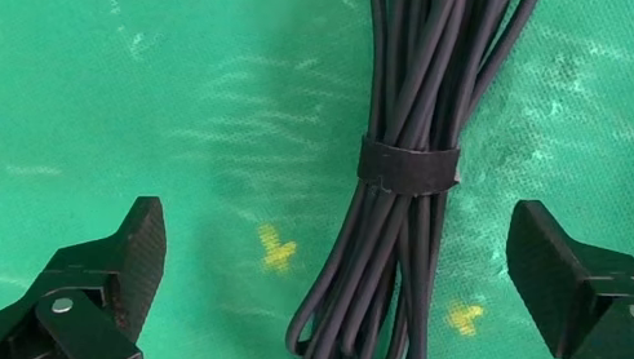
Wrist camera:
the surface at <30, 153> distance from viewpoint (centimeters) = 18
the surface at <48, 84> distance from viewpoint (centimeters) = 17
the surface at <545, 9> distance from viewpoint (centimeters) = 15
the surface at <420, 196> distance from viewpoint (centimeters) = 15
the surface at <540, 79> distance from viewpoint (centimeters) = 16
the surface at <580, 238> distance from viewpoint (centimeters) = 17
